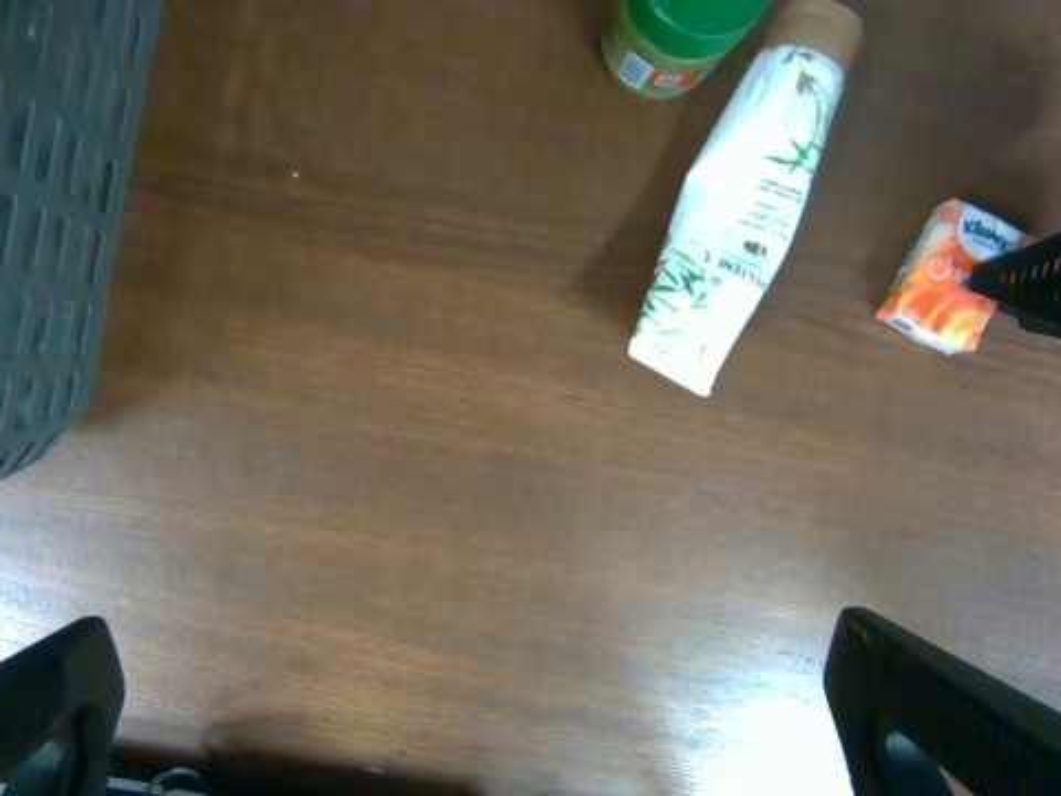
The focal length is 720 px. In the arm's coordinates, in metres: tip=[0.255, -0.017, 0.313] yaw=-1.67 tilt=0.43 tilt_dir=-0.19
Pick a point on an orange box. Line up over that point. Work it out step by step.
Orange box: at (936, 310)
Where the gripper would land: (454, 443)
Error right in the image: about 0.270 m
Error up in the image: about 0.080 m
Image right, in the arm's axes = (cos(yaw), sin(yaw)) = (cos(-1.67), sin(-1.67)) = (-0.099, -0.995)
Image up, in the arm's axes = (-sin(yaw), cos(yaw)) = (0.995, -0.099)
Move = error right * image right + error up * image up = 0.270 * (-0.099, -0.995) + 0.080 * (0.995, -0.099) = (0.053, -0.277) m
New position = tip + move = (0.255, -0.017) + (0.053, -0.277) = (0.308, -0.294) m
Distance to move = sqrt(0.053^2 + (-0.277)^2) = 0.282 m
Lined up already (within 0.02 m)? 0.282 >= 0.02, so no
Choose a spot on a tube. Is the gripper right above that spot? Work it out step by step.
Tube: at (746, 195)
Where the gripper would land: (454, 443)
Error right in the image: about 0.156 m
Error up in the image: about 0.139 m
Image right, in the arm's axes = (cos(yaw), sin(yaw)) = (cos(-1.67), sin(-1.67)) = (-0.099, -0.995)
Image up, in the arm's axes = (-sin(yaw), cos(yaw)) = (0.995, -0.099)
Move = error right * image right + error up * image up = 0.156 * (-0.099, -0.995) + 0.139 * (0.995, -0.099) = (0.123, -0.169) m
New position = tip + move = (0.255, -0.017) + (0.123, -0.169) = (0.378, -0.186) m
Distance to move = sqrt(0.123^2 + (-0.169)^2) = 0.209 m
Lined up (within 0.02 m)? 0.209 >= 0.02, so no
